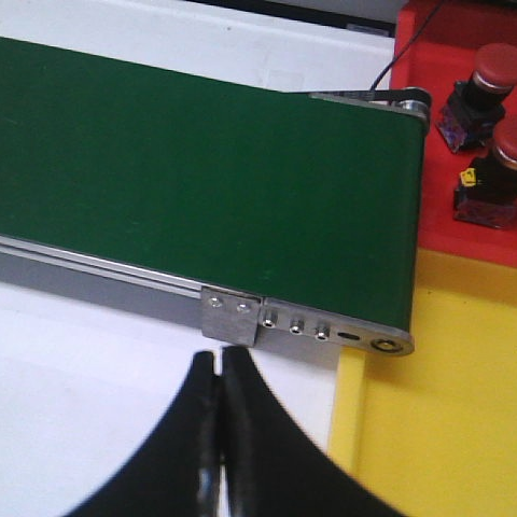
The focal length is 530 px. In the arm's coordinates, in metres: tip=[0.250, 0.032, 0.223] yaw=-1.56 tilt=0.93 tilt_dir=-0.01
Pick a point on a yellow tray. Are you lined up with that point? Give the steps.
Yellow tray: pixel (450, 430)
Where the gripper would land if it went straight down: (220, 513)
Error right in the picture ~ 0.134 m
Error up in the picture ~ 0.043 m
Picture right, in the arm's axes = (cos(yaw), sin(yaw)) = (cos(-1.56), sin(-1.56)) = (0.011, -1.000)
Picture up, in the arm's axes = (-sin(yaw), cos(yaw)) = (1.000, 0.011)
Move = error right * picture right + error up * picture up = 0.134 * (0.011, -1.000) + 0.043 * (1.000, 0.011) = (0.044, -0.134) m
Goal = tip + move = (0.250, 0.032) + (0.044, -0.134) = (0.294, -0.102) m
Length of the move = sqrt(0.044**2 + (-0.134)**2) = 0.141 m
Lined up (within 0.02 m)? 0.141 >= 0.02, so no
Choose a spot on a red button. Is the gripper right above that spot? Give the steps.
Red button: pixel (503, 65)
Where the gripper would land if it went straight down: (220, 513)
Error right in the picture ~ 0.192 m
Error up in the picture ~ 0.261 m
Picture right, in the arm's axes = (cos(yaw), sin(yaw)) = (cos(-1.56), sin(-1.56)) = (0.011, -1.000)
Picture up, in the arm's axes = (-sin(yaw), cos(yaw)) = (1.000, 0.011)
Move = error right * picture right + error up * picture up = 0.192 * (0.011, -1.000) + 0.261 * (1.000, 0.011) = (0.263, -0.189) m
Goal = tip + move = (0.250, 0.032) + (0.263, -0.189) = (0.513, -0.157) m
Length of the move = sqrt(0.263**2 + (-0.189)**2) = 0.324 m
Lined up (within 0.02 m)? 0.324 >= 0.02, so no
